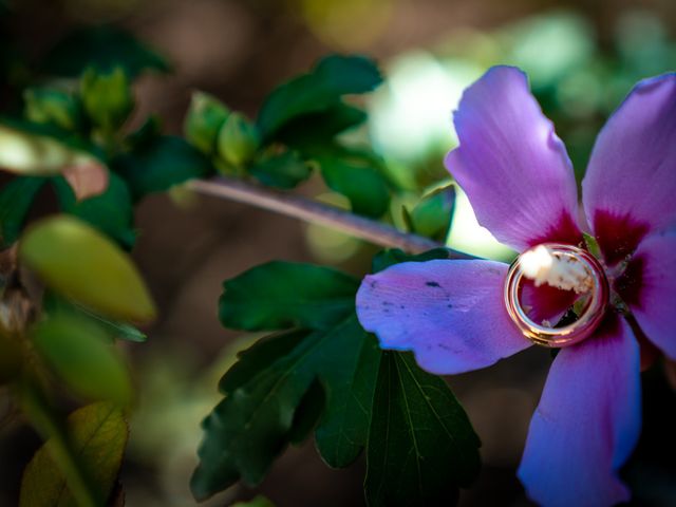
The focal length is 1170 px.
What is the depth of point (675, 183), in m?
0.221
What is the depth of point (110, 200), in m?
0.286
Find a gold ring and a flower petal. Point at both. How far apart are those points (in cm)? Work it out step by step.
Gold ring: at (586, 312), depth ≈ 22.6 cm
Flower petal: at (513, 164), depth ≈ 23.2 cm
Offset in the image plane ≈ 3.2 cm
Depth offset = 23.2 - 22.6 = 0.6 cm
Total distance = sqrt(offset in the image plane^2 + depth offset^2) = sqrt(3.2^2 + 0.6^2) = 3.3 cm
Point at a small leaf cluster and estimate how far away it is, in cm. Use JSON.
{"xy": [331, 393], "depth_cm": 26.6}
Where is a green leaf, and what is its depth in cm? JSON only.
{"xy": [280, 402], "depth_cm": 26.8}
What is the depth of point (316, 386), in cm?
27.3
